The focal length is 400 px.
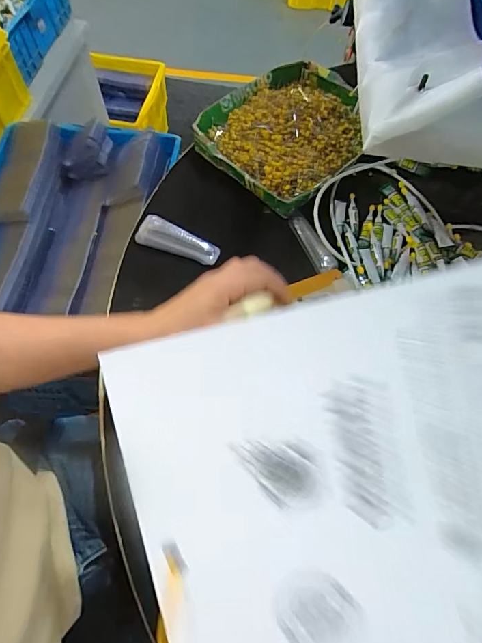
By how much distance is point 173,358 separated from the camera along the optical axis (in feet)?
0.48

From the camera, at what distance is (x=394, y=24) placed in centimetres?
45.7

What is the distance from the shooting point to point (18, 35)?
85.9 cm

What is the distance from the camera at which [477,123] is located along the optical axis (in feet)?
1.26

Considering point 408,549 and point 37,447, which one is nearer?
point 408,549

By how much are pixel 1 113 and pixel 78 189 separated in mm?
208

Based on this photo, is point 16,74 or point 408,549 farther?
point 16,74

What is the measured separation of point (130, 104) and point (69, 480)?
56.42 inches

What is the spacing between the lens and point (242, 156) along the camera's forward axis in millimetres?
558

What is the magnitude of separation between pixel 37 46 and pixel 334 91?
29.37 inches

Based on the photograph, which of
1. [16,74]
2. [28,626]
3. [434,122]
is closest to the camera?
[28,626]

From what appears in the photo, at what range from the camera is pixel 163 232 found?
51.1cm

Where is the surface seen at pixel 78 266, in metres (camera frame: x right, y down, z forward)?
(-0.309, -0.106, 0.759)

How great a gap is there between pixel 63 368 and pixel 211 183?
0.36 metres

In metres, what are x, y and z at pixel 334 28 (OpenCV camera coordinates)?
(0.294, -0.921, 1.221)

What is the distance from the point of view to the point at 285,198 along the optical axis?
534 millimetres

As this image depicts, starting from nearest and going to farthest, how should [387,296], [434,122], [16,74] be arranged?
1. [387,296]
2. [434,122]
3. [16,74]

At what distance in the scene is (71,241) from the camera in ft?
2.55

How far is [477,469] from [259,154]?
1.635 feet

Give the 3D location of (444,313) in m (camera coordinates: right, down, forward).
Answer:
(0.076, -0.004, 0.150)

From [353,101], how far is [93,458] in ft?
2.15

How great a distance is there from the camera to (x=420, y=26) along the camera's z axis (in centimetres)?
46.1

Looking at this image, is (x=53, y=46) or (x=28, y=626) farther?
(x=53, y=46)
